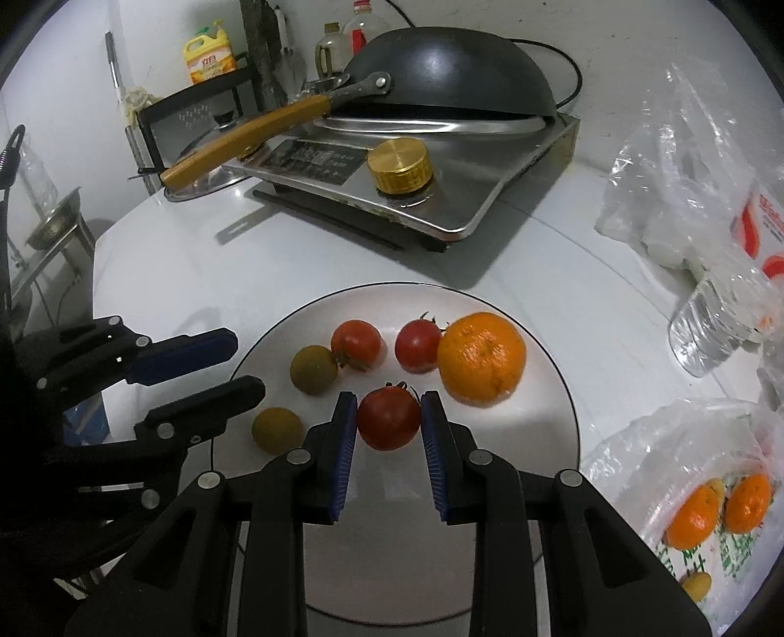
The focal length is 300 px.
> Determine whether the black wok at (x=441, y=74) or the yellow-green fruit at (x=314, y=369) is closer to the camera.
yellow-green fruit
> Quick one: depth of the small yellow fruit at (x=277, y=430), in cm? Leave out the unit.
13.3
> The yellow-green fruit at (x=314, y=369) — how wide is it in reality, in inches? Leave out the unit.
1.1
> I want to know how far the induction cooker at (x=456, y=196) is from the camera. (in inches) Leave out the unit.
6.7
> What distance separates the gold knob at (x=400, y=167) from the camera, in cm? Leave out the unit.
15.9
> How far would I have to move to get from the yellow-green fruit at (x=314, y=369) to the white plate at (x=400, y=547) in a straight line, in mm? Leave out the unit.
100
